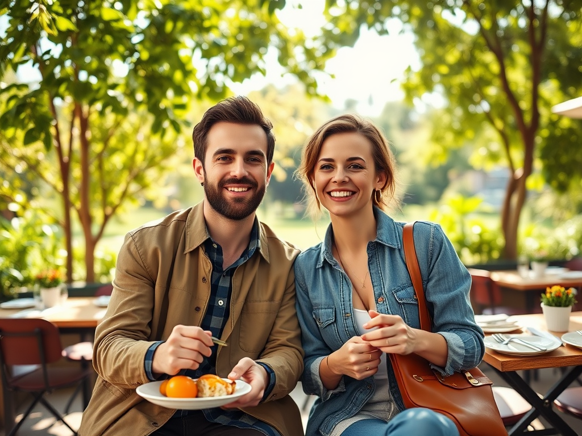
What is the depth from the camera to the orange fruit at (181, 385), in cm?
171.9
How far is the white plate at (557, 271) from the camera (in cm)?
556.2
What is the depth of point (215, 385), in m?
1.747
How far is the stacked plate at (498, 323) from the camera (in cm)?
294.7
